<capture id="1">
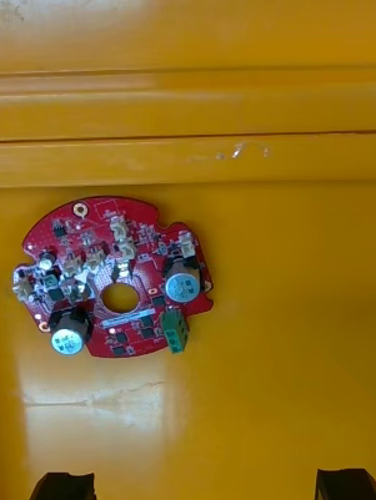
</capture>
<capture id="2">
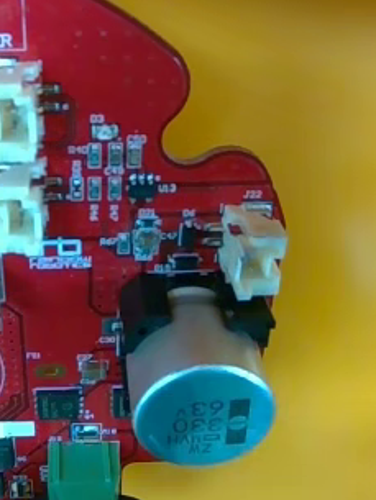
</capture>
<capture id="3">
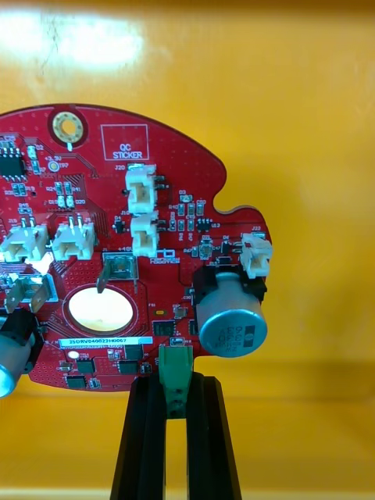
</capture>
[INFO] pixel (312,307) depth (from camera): 0.210 m
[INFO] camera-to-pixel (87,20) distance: 0.142 m
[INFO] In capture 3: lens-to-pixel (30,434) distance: 0.225 m
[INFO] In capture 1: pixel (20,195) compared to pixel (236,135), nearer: pixel (236,135)
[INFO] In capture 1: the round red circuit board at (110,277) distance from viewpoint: 0.235 m
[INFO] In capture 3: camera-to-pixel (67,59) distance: 0.149 m
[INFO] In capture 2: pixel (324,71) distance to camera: 0.094 m
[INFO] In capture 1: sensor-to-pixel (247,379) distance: 0.266 m
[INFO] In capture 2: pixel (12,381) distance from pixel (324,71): 0.064 m
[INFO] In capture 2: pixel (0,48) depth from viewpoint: 0.072 m
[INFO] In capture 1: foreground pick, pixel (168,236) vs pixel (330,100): pixel (330,100)
